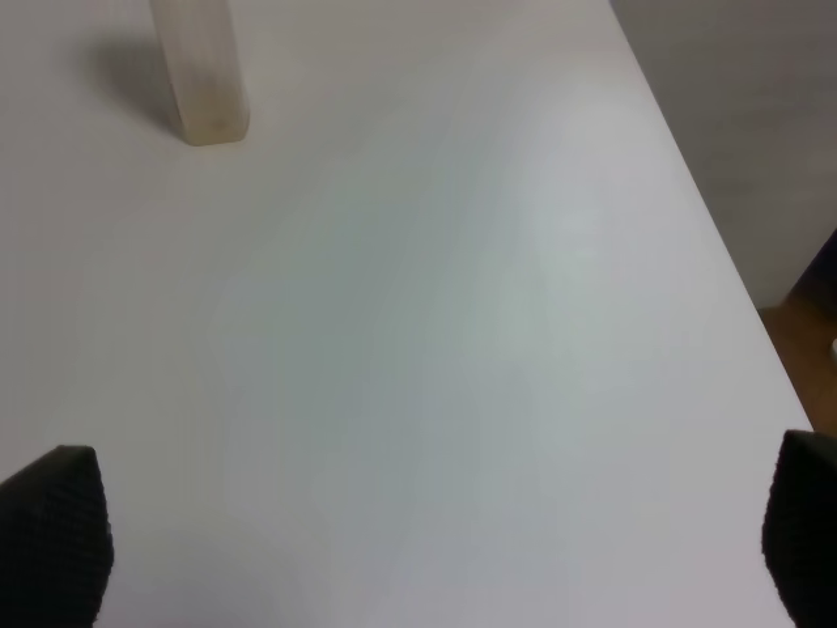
Operator: Current distance from fingertips to the bottle? A rough figure will do.
Robot: Distance from the claw tips to the bottle is estimated at 394 millimetres.
